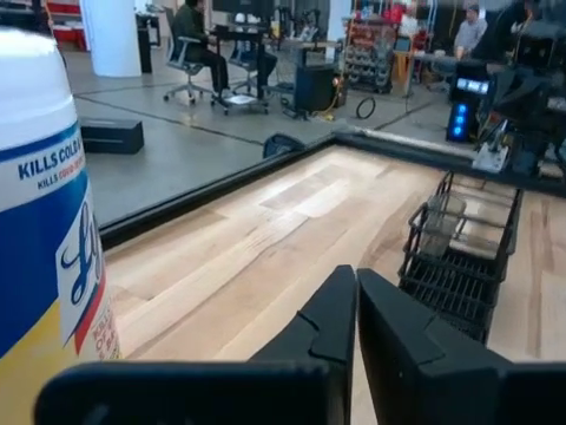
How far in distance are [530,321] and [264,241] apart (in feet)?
0.936

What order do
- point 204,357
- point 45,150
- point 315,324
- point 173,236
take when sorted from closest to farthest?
1. point 315,324
2. point 45,150
3. point 204,357
4. point 173,236

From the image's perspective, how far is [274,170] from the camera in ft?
2.128

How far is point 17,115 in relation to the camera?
0.130 m

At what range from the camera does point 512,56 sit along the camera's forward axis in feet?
1.596

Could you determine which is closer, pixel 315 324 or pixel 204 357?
pixel 315 324

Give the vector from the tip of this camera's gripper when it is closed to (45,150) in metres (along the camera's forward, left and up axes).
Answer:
(0.032, 0.103, 0.042)

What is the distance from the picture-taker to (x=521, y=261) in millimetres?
424

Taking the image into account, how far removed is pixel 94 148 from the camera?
2.775 m

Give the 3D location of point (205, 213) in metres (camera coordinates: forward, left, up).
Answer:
(0.505, 0.098, -0.001)

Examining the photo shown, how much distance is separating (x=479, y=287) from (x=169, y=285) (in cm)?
29.8

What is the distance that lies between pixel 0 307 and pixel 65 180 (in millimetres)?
49

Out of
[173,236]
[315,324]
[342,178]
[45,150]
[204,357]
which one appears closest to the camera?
[315,324]

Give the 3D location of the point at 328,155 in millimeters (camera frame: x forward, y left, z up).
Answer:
(728, -88, 109)

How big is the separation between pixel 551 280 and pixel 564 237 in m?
0.123

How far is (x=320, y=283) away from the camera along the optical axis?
38.4 centimetres

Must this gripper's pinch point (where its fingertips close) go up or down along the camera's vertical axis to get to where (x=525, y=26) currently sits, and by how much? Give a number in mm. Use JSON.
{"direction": "up", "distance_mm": 262}

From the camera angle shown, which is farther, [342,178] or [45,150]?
[342,178]

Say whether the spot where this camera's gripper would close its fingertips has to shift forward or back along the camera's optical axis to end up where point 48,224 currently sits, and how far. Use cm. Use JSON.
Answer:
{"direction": "forward", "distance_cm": 3.6}

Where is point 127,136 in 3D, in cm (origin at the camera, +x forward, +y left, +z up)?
(279.5, 108.0, 53.4)

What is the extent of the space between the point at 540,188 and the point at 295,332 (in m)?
0.701

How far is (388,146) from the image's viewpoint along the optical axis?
75.2 cm

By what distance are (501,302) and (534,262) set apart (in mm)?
107

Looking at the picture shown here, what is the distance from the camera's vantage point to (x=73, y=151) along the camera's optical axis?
15.3 centimetres

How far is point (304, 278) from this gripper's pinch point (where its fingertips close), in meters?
0.288

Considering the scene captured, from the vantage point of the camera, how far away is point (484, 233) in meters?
0.466
